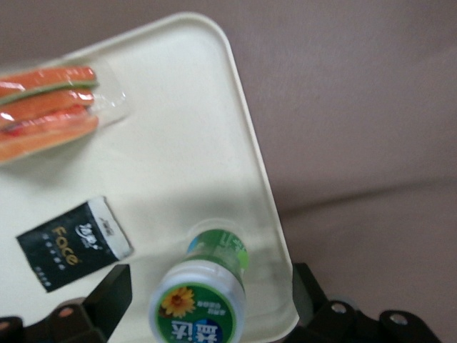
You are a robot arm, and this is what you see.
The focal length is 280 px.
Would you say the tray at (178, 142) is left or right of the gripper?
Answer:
left
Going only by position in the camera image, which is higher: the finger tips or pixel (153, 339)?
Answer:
the finger tips
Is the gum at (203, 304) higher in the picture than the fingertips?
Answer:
no
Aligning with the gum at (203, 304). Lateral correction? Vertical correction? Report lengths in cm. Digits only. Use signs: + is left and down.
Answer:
[0.5, 1.3]
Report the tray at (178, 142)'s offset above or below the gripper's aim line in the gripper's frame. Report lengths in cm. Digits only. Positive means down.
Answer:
-6.8
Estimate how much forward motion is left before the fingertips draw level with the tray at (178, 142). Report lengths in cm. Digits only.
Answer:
7.8
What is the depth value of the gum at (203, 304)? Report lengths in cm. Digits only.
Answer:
14.1
